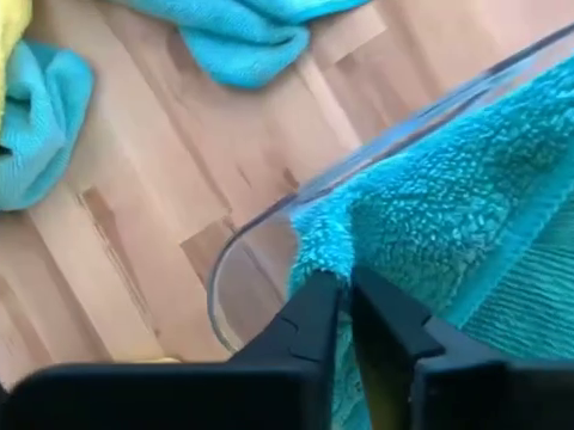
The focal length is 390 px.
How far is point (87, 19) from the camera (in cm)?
24.7
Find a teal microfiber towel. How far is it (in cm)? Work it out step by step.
Location: (48, 77)
Opposite edges: (15, 209), (56, 48)
Span in the image = √((56 − 15)² + (209 − 48)²) = 166 px
Actual span ≈ 10.8 cm
Distance from the camera = focal length × actual span / span in the image = 390 × 10.8 / 166 = 25.4 cm
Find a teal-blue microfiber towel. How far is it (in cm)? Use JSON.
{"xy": [245, 35], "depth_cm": 21.8}
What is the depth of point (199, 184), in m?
0.246
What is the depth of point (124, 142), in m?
0.252
